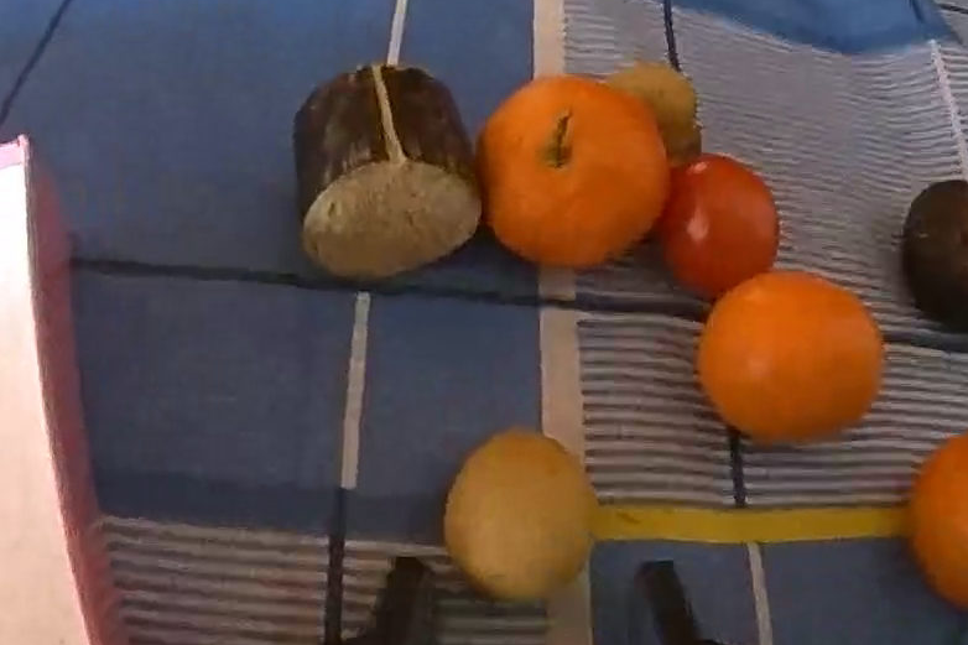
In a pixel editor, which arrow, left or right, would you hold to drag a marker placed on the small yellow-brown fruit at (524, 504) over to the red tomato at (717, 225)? right
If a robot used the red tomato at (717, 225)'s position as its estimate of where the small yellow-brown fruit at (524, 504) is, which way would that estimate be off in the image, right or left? right
